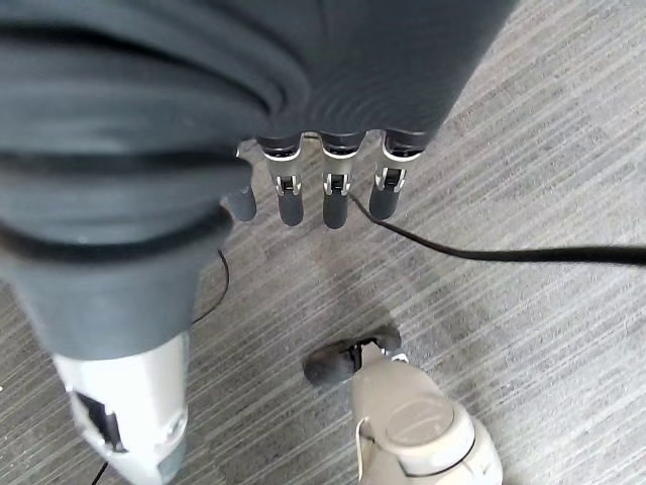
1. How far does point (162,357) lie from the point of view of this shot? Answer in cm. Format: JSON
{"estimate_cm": 6.5}
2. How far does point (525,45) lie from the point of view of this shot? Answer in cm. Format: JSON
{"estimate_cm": 56.2}
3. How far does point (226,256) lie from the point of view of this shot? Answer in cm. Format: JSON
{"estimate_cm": 64.1}
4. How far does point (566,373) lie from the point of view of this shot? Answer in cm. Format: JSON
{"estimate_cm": 54.5}
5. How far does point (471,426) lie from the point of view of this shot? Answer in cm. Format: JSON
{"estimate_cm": 24.7}
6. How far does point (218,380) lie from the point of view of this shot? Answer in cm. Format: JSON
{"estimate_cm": 63.7}
